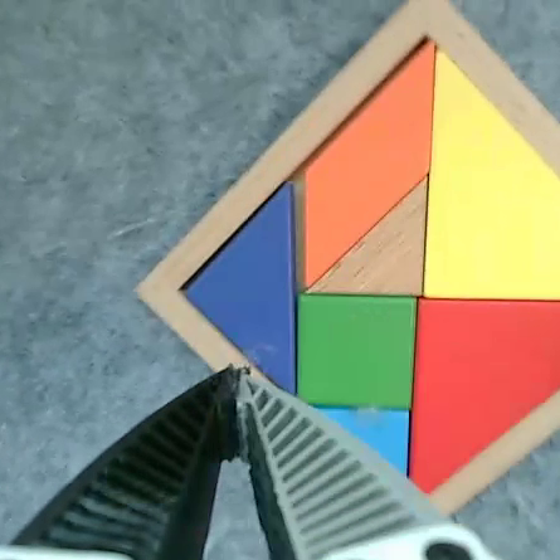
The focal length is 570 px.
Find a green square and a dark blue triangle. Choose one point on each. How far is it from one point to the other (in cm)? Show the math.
Green square: at (355, 350), depth ≈ 17.4 cm
Dark blue triangle: at (257, 283), depth ≈ 17.5 cm
Gap in the image plane ≈ 3.6 cm
Depth gap = 17.5 - 17.4 = 0.1 cm
Straight-line distance = sqrt(gap in the image plane^2 + depth gap^2) = sqrt(3.6^2 + 0.1^2) = 3.6 cm
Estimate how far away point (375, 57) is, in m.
0.158
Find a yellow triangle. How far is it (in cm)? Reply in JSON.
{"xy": [520, 200], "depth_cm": 15.9}
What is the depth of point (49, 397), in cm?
19.7
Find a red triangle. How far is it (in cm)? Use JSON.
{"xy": [507, 365], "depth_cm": 16.9}
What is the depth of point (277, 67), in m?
0.167
